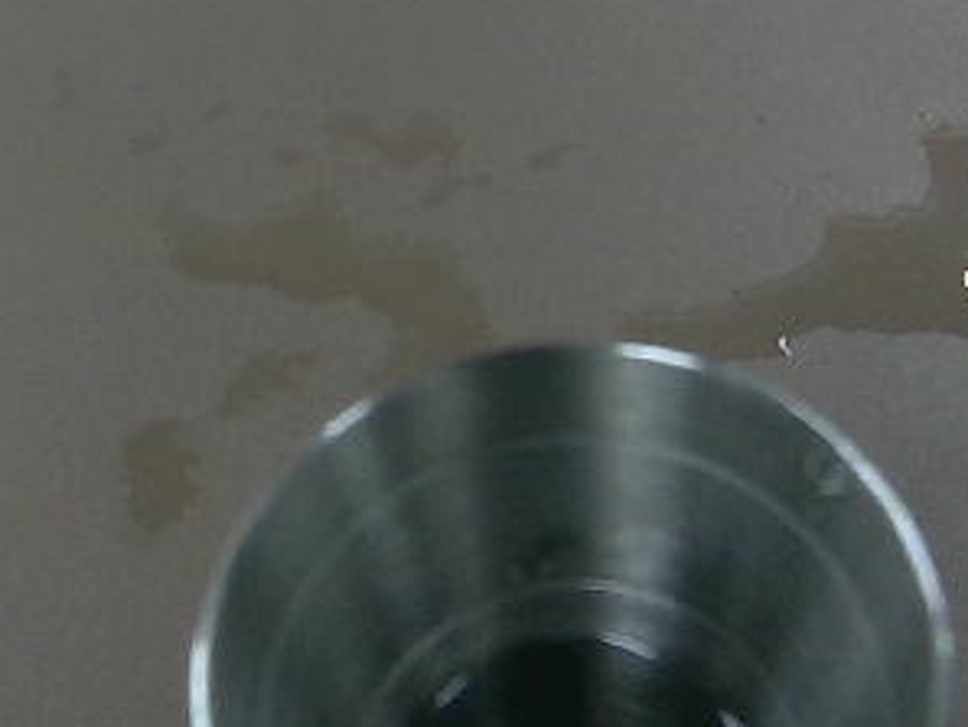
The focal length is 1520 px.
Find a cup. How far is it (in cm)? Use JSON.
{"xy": [575, 650], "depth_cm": 12.0}
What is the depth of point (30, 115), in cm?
32.6
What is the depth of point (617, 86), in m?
0.319
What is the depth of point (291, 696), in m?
0.100
